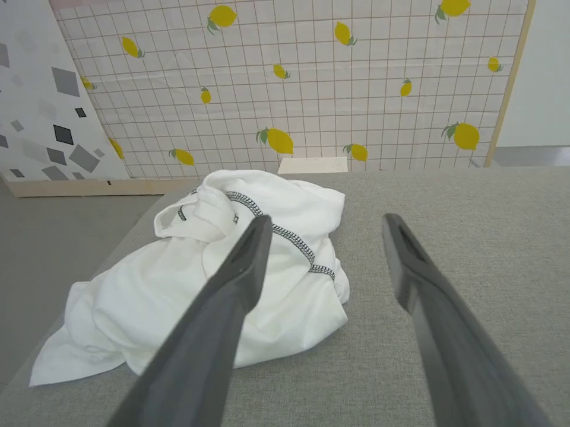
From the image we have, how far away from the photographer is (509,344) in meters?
0.199

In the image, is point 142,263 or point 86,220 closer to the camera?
point 142,263

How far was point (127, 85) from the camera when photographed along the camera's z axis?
0.901 m

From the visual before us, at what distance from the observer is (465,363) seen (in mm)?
66

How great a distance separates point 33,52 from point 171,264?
3.387 ft

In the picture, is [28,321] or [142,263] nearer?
[142,263]

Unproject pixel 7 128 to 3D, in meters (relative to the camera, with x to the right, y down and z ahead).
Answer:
(-0.953, -0.291, 1.046)

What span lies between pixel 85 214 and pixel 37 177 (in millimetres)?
265

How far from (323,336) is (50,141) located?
1.237 metres

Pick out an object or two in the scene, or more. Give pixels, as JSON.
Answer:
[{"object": "bunched garment", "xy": [203, 272]}]

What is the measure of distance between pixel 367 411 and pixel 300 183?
0.667 feet

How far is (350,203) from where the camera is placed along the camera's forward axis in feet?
1.215

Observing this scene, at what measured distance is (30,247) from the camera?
1.018 metres

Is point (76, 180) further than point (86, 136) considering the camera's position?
Yes

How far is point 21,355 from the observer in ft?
2.326

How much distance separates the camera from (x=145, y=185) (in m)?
1.131

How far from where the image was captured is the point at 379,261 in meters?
0.281

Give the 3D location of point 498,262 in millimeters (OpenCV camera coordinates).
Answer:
(202, 47, 257)
